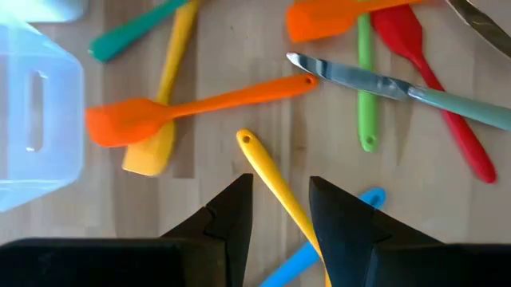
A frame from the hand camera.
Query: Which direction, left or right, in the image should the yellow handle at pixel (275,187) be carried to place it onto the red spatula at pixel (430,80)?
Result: Right
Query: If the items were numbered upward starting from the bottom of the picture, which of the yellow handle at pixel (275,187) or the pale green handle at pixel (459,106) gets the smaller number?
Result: The yellow handle
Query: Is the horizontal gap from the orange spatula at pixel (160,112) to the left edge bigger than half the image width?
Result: No
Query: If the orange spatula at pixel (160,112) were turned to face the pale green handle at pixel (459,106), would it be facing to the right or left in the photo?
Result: Right
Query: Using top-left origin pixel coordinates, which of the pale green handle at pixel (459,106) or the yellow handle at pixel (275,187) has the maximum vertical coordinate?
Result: The yellow handle
